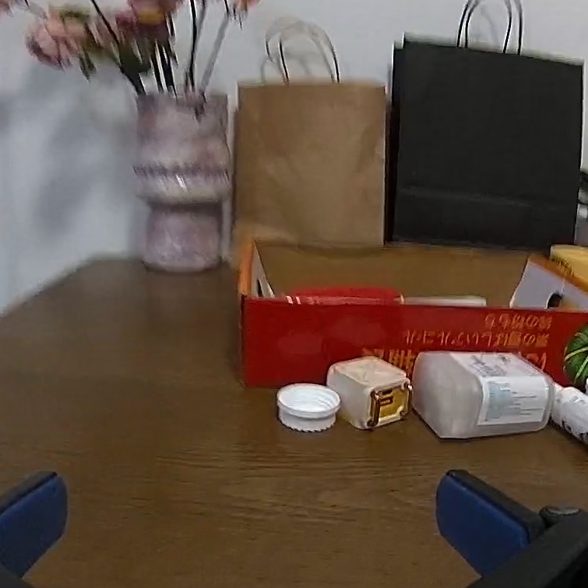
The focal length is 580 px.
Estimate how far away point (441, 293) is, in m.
0.64
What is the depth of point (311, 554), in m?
0.26
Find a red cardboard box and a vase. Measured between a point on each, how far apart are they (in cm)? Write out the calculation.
Red cardboard box: at (315, 310), depth ≈ 41.5 cm
Vase: at (180, 131), depth ≈ 70.3 cm
Gap in the image plane ≈ 27.5 cm
Depth gap = 70.3 − 41.5 = 28.8 cm
Straight-line distance = √(gap in the image plane² + depth gap²) = √(27.5² + 28.8²) = 39.8 cm
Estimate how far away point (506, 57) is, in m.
0.64
